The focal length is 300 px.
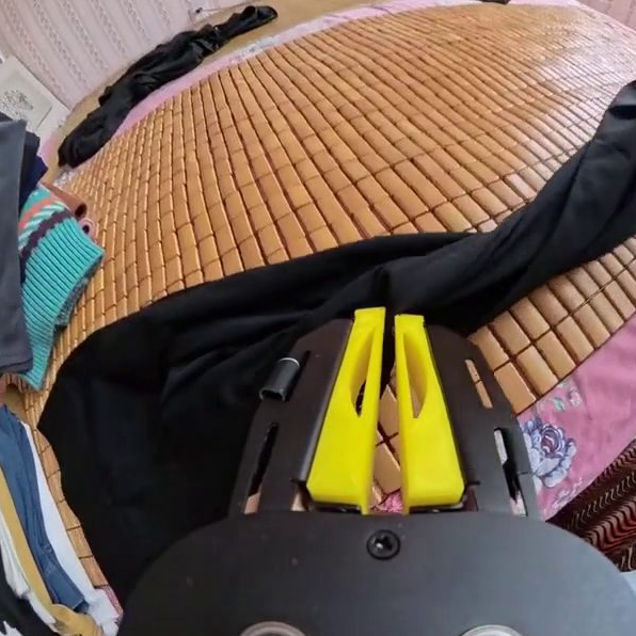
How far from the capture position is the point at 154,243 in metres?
0.424

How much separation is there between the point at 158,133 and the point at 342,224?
568mm

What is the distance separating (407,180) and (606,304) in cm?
27.4

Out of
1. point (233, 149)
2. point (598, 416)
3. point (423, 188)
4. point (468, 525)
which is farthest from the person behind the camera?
point (233, 149)

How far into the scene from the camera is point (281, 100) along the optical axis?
0.481 meters

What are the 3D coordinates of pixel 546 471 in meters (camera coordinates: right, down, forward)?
(0.193, 0.141, 0.192)

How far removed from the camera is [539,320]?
9.20 inches

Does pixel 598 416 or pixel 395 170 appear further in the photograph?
pixel 395 170

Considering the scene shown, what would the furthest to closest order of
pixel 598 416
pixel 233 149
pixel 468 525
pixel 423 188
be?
pixel 233 149
pixel 423 188
pixel 598 416
pixel 468 525

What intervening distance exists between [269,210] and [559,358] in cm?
37.2

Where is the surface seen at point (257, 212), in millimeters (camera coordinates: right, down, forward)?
(-82, -133, 378)

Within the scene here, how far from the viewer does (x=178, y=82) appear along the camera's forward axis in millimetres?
702

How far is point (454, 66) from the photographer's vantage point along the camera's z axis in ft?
1.353

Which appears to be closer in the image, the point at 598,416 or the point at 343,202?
the point at 598,416

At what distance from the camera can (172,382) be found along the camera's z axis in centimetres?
31.9

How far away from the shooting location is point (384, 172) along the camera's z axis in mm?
347

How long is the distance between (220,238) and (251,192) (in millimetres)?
77

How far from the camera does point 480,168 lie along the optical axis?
31.2 centimetres

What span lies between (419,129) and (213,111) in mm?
431

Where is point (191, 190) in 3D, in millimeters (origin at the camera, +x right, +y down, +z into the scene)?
(-208, -194, 441)

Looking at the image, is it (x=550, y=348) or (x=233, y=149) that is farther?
(x=233, y=149)

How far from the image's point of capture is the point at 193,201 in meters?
0.428

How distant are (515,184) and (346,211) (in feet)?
0.703
